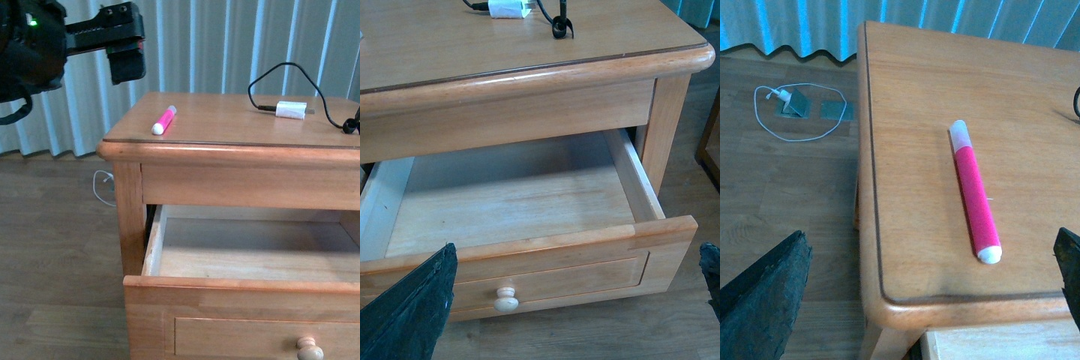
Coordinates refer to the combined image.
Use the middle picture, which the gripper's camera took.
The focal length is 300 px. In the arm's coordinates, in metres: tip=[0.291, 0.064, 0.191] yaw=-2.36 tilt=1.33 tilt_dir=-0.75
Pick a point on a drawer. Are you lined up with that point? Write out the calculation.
Drawer: pixel (556, 256)
Spot straight below the gripper: (579, 307)
Gap right in the image ≈ -0.022 m
Gap up in the image ≈ 0.093 m
Image right, in the arm's axes = (cos(yaw), sin(yaw)) = (cos(-2.36), sin(-2.36)) = (-0.710, -0.704)
Image up, in the arm's axes = (-sin(yaw), cos(yaw)) = (0.704, -0.710)
Move = gap right × image right + gap up × image up = -0.022 × (-0.710, -0.704) + 0.093 × (0.704, -0.710) = (0.081, -0.051) m
Goal = tip + move = (0.291, 0.064) + (0.081, -0.051) = (0.372, 0.013) m
Distance to move = √(0.081² + (-0.051)²) = 0.096 m
Lined up (within 0.02 m)? 0.096 ≥ 0.02, so no
